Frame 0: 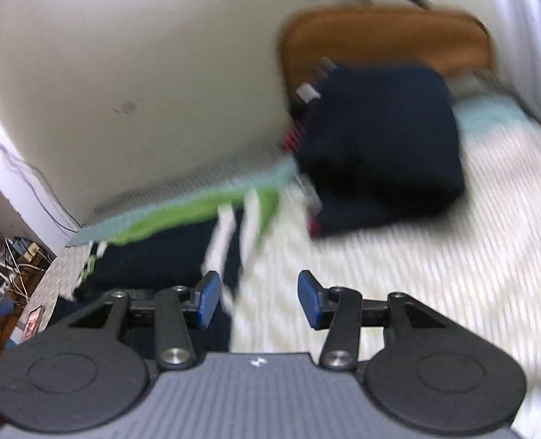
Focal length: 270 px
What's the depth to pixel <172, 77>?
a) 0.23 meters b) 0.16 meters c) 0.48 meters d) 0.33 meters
c) 0.48 meters
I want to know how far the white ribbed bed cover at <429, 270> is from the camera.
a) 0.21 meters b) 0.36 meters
a) 0.21 meters
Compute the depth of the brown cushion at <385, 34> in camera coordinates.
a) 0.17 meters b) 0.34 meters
b) 0.34 meters
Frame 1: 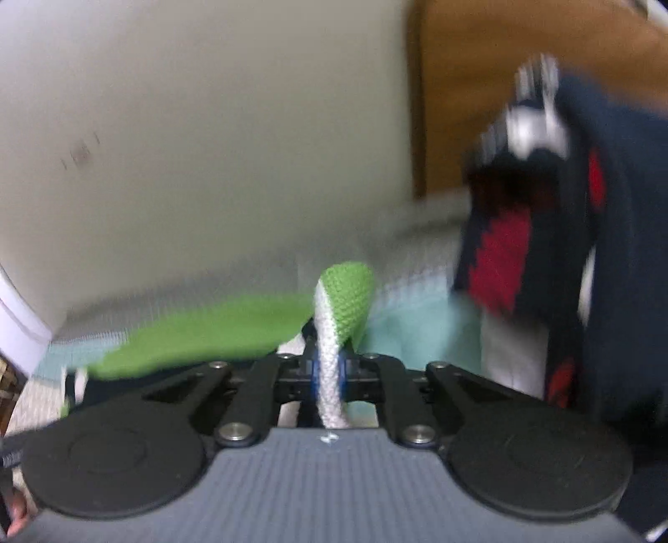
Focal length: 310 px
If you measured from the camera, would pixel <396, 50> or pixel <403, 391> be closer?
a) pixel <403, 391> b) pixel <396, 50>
a) pixel <403, 391>
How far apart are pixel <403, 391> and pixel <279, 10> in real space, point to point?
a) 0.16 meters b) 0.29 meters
b) 0.29 meters
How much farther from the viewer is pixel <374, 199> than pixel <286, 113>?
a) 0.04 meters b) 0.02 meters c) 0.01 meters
a) 0.04 meters
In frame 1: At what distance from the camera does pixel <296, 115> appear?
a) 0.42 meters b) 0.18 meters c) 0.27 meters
c) 0.27 meters
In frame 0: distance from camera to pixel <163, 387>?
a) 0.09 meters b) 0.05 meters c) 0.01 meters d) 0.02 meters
b) 0.05 meters
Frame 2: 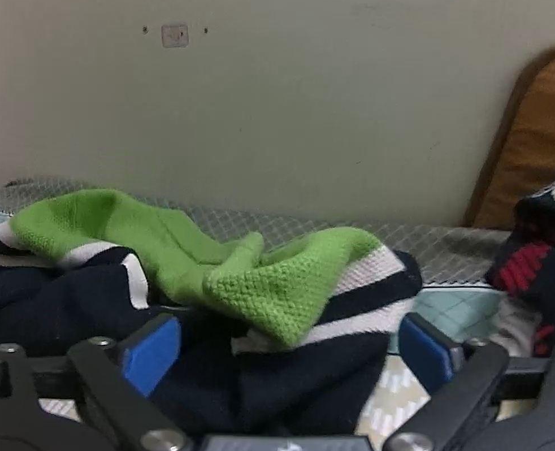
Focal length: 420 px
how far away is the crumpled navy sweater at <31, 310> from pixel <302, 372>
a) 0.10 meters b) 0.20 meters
b) 0.20 meters
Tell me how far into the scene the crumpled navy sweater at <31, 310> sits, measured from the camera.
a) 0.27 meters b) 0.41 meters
a) 0.27 meters
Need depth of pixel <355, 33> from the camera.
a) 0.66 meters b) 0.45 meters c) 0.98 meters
b) 0.45 meters
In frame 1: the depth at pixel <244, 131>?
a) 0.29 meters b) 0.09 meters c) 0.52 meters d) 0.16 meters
a) 0.29 meters
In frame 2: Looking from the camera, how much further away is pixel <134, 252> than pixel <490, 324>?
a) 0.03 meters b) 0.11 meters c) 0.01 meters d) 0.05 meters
d) 0.05 meters
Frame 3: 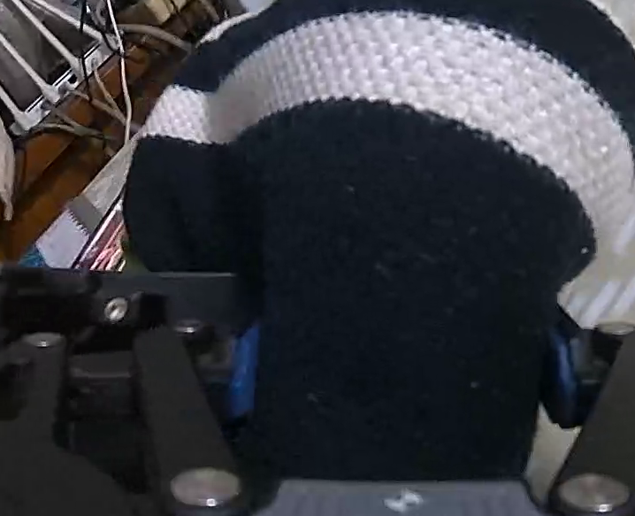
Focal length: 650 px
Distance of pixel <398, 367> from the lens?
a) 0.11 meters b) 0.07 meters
a) 0.11 meters
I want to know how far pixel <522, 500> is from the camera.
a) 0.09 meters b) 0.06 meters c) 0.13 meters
b) 0.06 meters
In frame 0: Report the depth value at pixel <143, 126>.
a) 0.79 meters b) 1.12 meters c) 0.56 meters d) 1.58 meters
c) 0.56 meters
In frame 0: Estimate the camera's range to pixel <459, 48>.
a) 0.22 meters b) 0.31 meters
b) 0.31 meters
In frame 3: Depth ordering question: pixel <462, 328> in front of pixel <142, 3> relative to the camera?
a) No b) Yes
b) Yes
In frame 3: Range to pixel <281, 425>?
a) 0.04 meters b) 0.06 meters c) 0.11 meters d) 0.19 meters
c) 0.11 meters
